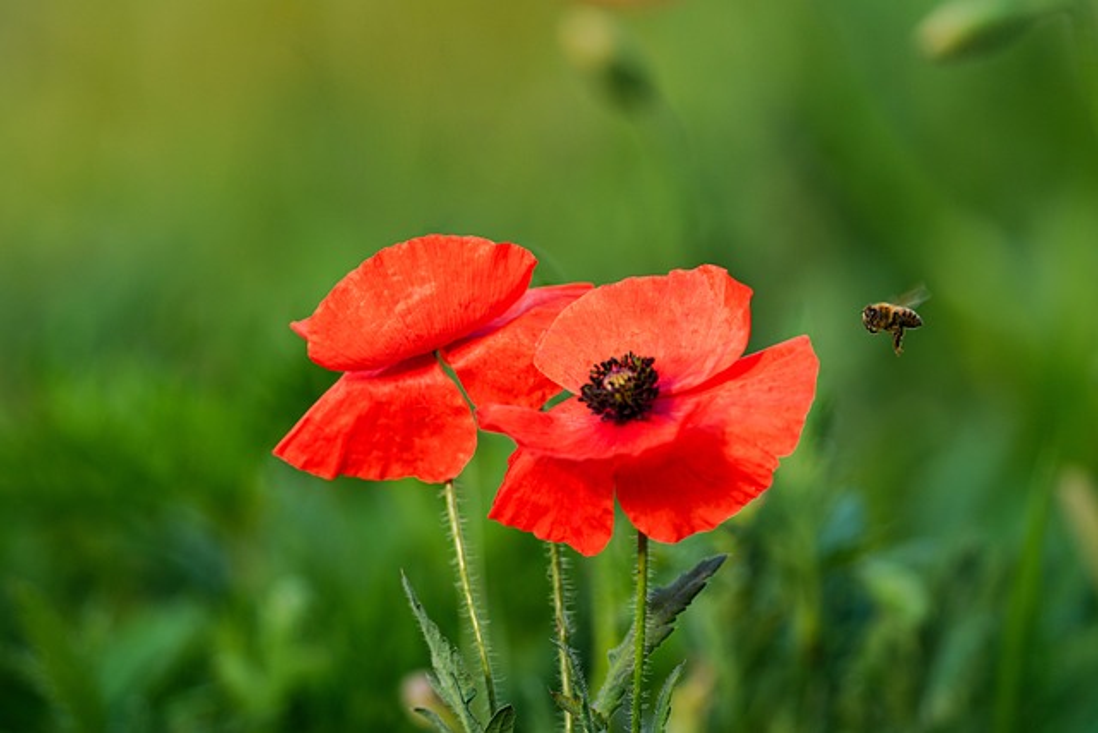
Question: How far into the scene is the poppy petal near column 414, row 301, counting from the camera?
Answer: 18.4 inches

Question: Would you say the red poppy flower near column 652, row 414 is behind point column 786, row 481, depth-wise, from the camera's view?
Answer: No

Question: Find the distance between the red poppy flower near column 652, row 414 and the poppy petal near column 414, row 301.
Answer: 2.1 inches

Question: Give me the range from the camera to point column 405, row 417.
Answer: 18.5 inches

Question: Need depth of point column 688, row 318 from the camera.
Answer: 18.5 inches

